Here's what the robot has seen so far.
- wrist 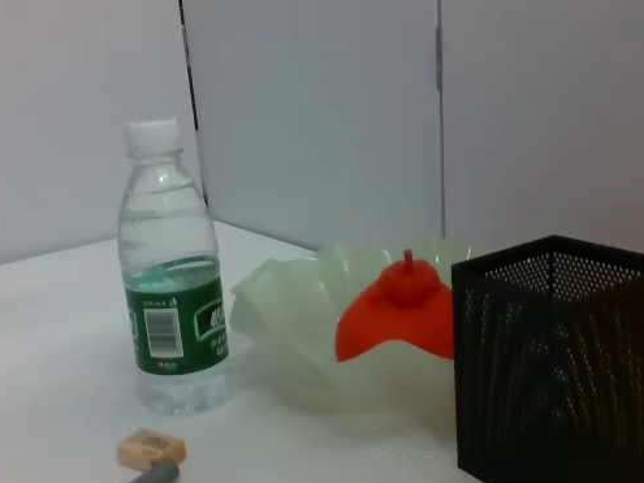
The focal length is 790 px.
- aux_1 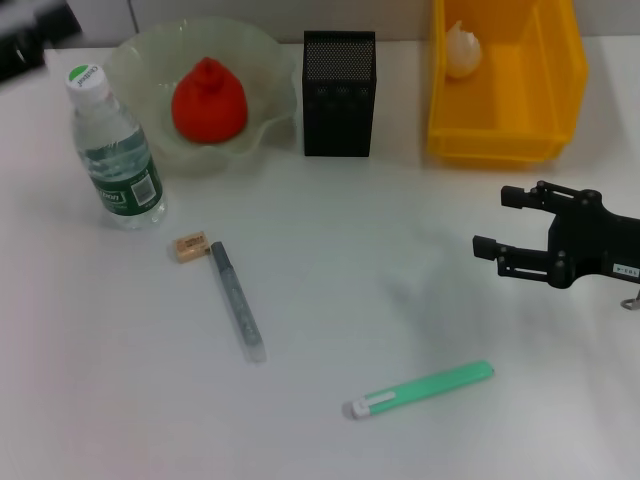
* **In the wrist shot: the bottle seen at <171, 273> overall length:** 17.8 centimetres
